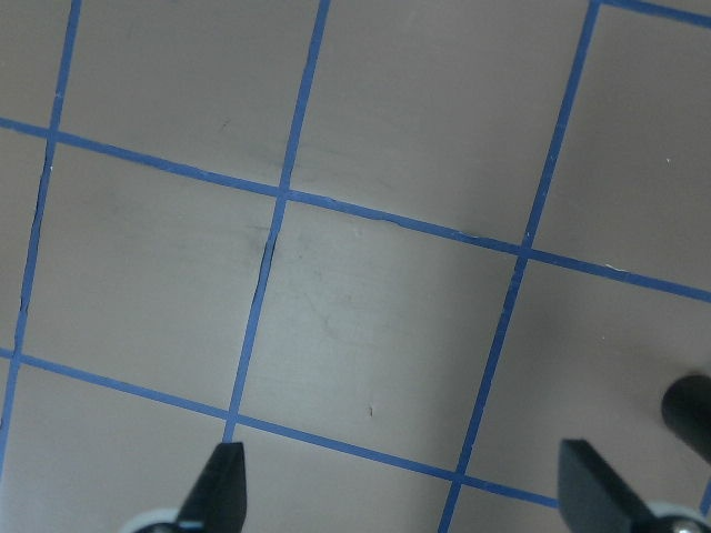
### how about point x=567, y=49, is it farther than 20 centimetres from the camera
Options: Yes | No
Yes

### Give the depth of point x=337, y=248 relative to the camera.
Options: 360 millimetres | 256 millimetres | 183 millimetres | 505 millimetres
505 millimetres

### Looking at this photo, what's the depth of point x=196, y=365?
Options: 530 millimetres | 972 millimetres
530 millimetres

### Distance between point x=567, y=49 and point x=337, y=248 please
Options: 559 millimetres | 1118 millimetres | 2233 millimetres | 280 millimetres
280 millimetres

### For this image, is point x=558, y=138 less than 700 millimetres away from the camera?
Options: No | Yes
Yes

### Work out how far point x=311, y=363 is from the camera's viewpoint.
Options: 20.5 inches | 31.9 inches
20.5 inches

